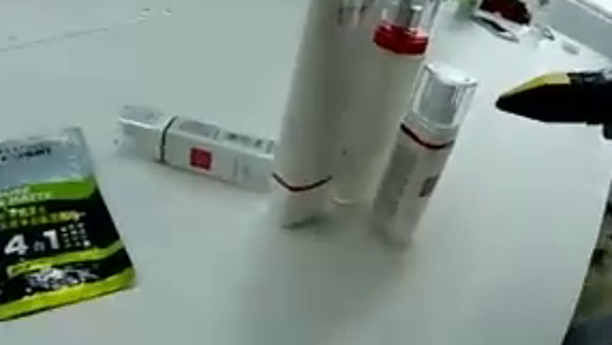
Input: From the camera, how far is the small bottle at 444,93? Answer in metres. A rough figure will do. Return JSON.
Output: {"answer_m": 0.25}
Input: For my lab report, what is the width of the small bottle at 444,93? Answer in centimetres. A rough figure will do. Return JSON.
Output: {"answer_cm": 3}
